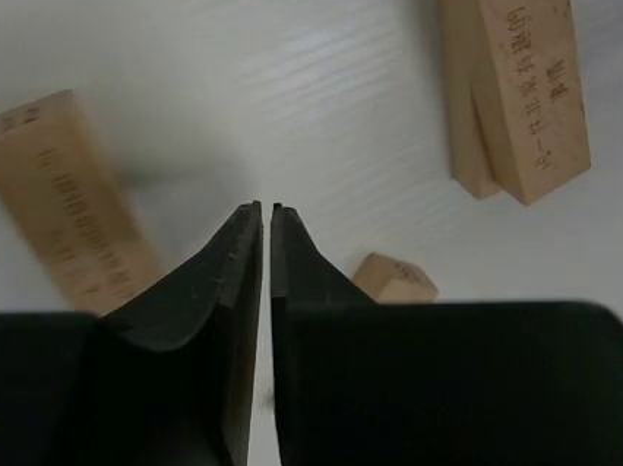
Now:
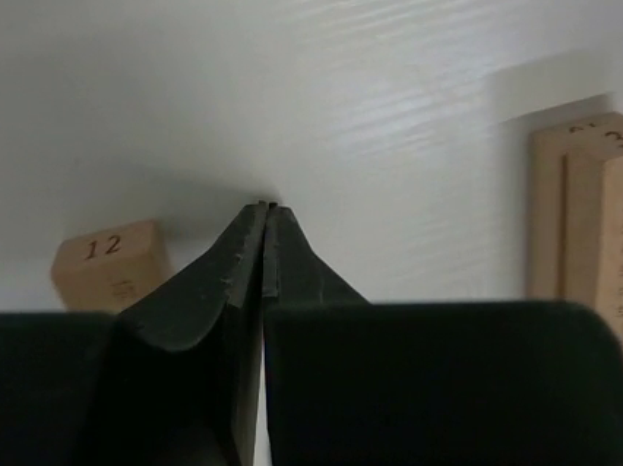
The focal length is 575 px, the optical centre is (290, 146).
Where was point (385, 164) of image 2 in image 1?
[301, 9]
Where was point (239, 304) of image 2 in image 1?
on the gripper
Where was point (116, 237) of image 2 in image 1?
[34, 109]
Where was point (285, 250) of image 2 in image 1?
on the gripper
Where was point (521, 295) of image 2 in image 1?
[441, 140]
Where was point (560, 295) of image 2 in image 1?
[477, 127]
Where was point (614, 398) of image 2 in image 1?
on the gripper
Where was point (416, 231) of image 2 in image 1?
[338, 80]
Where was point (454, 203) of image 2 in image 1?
[371, 48]
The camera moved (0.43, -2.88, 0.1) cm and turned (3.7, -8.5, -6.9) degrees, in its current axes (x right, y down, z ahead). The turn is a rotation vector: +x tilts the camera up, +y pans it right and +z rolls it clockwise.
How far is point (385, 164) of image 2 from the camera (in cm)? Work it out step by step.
Same point in image 1: (301, 9)
Lens distortion: small
Corrected for the turn = (301, 9) rotated by (-3.7, 8.5, 6.9) degrees = (401, 53)
Disparity in y = 53 − 164 = -111 px
Pixels from centre = 53 − 146 = -93 px
Depth = (focal length × move down − pixels from centre × move ahead) ÷ disparity = (575 × (-2.88) − (-93) × 0.1) ÷ (-111) = (-1656 − (-9.3)) ÷ (-111) = -1646.7 ÷ (-111) = 14.8 cm
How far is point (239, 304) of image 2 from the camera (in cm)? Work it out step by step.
Same point in image 1: it moves with the camera, so can't triangulate
Estimated depth ≈ 8.2 cm
